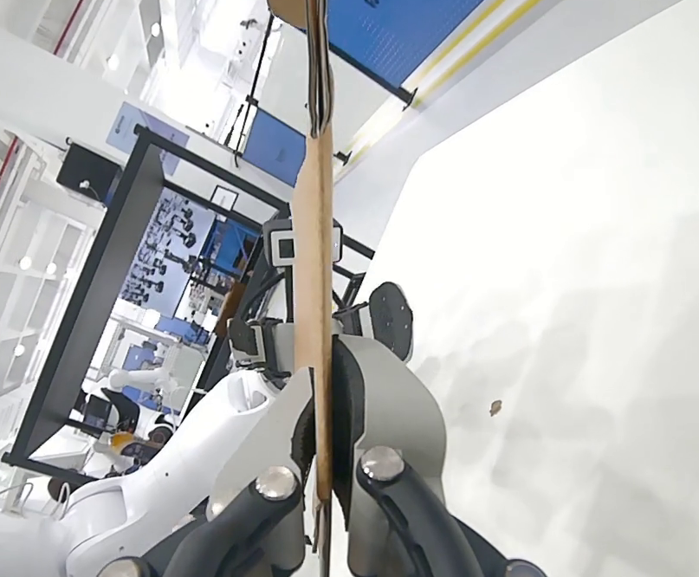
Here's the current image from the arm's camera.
If you measured from the camera, would the spot at (484, 59) or the spot at (624, 259) be closer?
the spot at (624, 259)
Do you think the spot at (647, 561) or the spot at (22, 233) is closer to the camera?
the spot at (647, 561)
depth of the spot at (565, 34)
1.42m
If you stretched a string from the spot at (565, 34) straight to the spot at (484, 59), how long would it be?
0.50m
I'm wondering how far the spot at (22, 233) is from the spot at (624, 259).
6.01m
What's the depth of the spot at (467, 117) in this frame?
1.83m
Looking at this photo, what's the depth of the spot at (157, 148)?
0.96m
